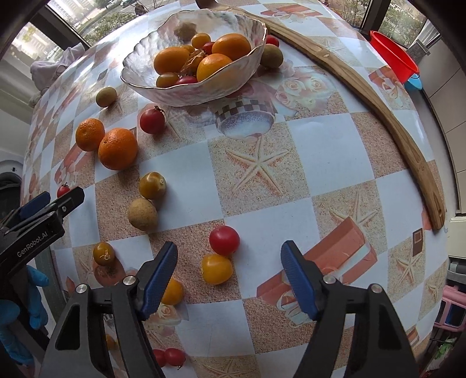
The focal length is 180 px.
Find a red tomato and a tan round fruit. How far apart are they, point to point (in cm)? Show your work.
Red tomato: at (224, 239), depth ≈ 11.2 cm
Tan round fruit: at (143, 217), depth ≈ 11.7 cm
Gap in the image plane ≈ 5.9 cm
Depth gap = 11.7 − 11.2 = 0.5 cm
Straight-line distance = √(gap in the image plane² + depth gap²) = √(5.9² + 0.5²) = 5.9 cm
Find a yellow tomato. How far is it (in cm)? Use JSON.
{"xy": [217, 268], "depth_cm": 11.0}
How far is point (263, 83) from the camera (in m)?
0.136
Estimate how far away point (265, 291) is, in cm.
11.8
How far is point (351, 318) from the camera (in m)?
0.102
